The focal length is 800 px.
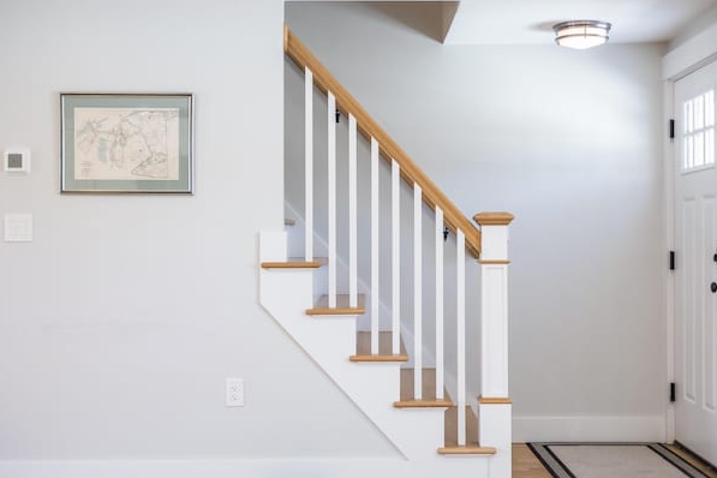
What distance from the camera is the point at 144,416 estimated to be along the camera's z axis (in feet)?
11.0

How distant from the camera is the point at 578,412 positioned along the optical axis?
14.0ft

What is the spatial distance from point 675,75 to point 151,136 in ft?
8.54

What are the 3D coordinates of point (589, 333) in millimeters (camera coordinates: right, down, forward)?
(1227, 502, 4273)

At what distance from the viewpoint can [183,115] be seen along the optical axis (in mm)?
3357

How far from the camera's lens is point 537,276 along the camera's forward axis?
4271 millimetres

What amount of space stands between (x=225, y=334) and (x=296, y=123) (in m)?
1.35

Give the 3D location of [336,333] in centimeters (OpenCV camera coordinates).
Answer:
(-9, 40, 338)

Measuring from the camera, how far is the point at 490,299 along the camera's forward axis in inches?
132

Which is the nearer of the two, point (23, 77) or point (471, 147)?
point (23, 77)

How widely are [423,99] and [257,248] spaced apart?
1.38 m

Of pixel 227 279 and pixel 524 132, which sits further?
pixel 524 132

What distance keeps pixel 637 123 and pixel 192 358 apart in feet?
8.56

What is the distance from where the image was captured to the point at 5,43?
11.0ft

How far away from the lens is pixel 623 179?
4.28 metres

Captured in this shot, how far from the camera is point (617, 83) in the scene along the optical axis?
168 inches

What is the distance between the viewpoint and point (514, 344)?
168 inches

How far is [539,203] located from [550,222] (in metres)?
0.12

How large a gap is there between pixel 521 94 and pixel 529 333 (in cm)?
127

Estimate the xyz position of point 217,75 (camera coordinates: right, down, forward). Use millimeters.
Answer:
(-594, -692, 3381)
